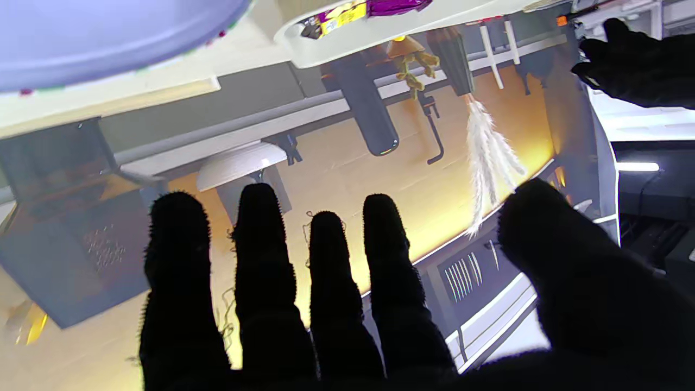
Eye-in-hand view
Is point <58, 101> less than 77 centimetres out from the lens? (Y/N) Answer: Y
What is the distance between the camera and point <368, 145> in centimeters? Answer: 60.7 centimetres
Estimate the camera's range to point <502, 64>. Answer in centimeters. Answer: 88.6 centimetres
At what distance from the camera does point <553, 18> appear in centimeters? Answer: 94.6 centimetres
